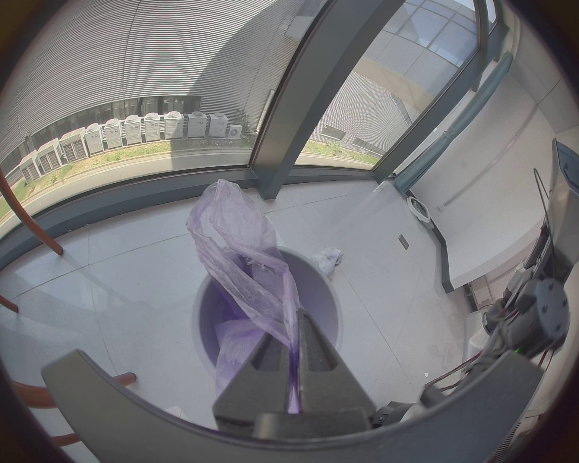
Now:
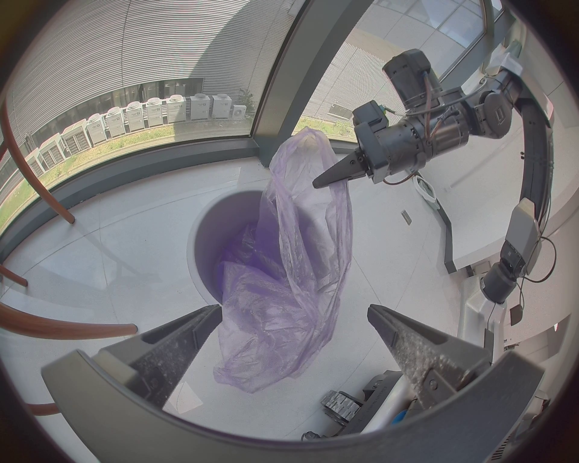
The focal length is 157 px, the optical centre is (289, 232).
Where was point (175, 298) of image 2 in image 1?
[174, 348]
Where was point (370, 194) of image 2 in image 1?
[367, 222]
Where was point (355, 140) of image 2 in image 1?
[351, 165]
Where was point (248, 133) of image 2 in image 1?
[246, 162]
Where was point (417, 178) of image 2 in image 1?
[411, 199]
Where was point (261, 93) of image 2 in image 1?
[261, 119]
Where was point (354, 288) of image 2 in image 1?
[357, 324]
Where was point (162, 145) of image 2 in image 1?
[156, 174]
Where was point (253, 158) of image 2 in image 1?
[252, 190]
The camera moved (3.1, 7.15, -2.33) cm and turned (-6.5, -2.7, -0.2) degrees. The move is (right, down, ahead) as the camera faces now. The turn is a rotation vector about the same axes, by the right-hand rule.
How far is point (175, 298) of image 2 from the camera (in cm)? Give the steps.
Same point in image 1: (174, 348)
Lens distortion: too large to triangulate
Estimated depth: about 32.7 cm
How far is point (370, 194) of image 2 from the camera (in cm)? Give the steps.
Same point in image 1: (367, 222)
Lens distortion: too large to triangulate
Estimated depth: about 94.8 cm
